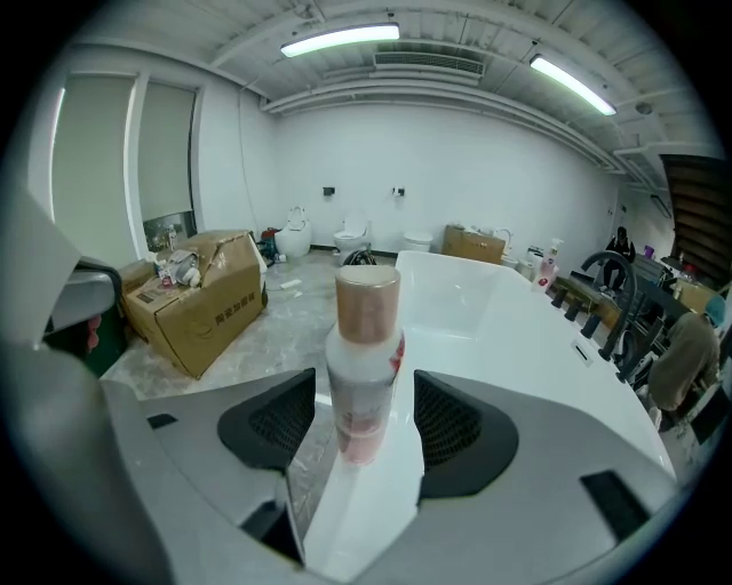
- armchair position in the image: Not in the image
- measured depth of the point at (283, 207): 2.74 metres
